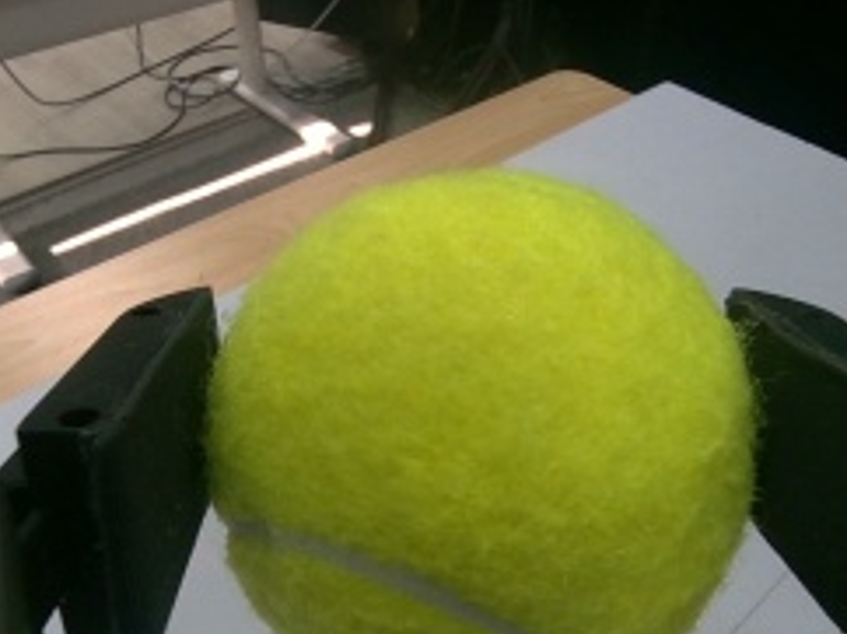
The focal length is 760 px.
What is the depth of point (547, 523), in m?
0.080
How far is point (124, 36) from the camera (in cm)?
226.9
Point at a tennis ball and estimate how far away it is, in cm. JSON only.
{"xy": [484, 404], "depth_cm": 8.0}
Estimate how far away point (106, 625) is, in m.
0.080
